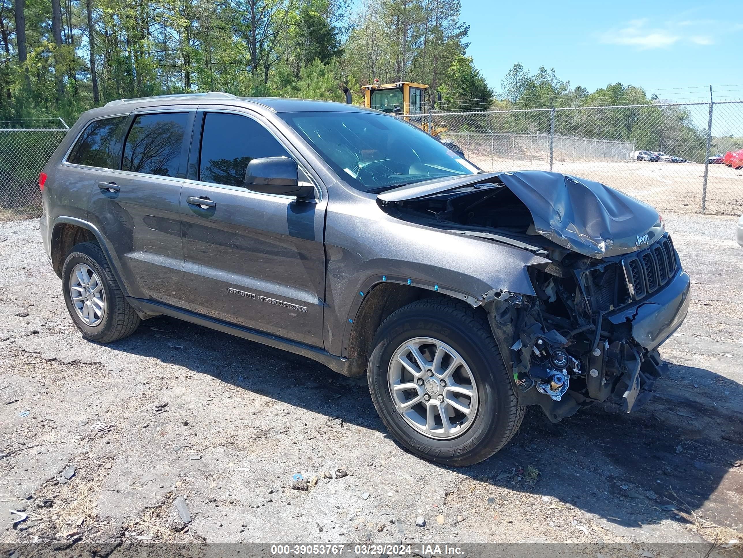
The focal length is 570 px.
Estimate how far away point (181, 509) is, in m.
2.82
